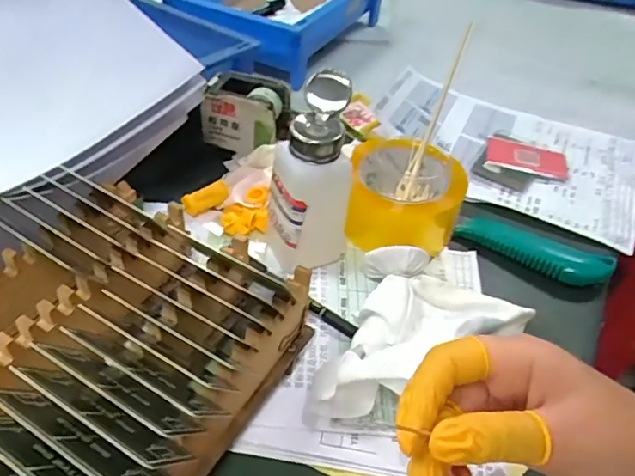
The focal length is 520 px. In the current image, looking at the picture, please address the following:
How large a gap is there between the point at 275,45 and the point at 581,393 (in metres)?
0.498

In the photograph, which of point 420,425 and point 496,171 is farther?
point 496,171

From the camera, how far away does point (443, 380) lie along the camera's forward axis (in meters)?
0.233

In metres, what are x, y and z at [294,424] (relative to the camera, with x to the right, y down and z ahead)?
(-0.015, 0.121, 0.338)

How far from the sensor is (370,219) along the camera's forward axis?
1.472ft

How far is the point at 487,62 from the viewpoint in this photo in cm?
69.8

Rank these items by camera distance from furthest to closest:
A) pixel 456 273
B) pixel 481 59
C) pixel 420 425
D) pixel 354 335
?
pixel 481 59
pixel 456 273
pixel 354 335
pixel 420 425

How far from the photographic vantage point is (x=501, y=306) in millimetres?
405

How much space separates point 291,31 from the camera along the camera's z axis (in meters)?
0.583

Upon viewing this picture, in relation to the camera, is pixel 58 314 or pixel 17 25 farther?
pixel 17 25

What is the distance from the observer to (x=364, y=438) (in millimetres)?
338

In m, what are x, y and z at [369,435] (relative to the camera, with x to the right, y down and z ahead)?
(0.034, 0.128, 0.339)

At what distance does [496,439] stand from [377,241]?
0.869 ft

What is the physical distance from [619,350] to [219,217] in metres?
1.114

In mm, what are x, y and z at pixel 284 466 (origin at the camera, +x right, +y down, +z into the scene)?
(-20, 142, 322)

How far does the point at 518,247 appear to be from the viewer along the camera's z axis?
18.38 inches

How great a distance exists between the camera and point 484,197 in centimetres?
53.1

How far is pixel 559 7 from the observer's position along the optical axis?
2.928 feet

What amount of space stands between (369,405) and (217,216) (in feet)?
0.724

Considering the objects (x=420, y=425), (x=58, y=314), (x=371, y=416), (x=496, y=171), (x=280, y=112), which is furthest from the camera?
(x=496, y=171)

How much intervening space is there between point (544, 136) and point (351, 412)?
439 millimetres

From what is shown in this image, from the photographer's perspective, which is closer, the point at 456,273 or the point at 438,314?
the point at 438,314

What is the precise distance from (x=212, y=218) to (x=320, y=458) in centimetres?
23.7
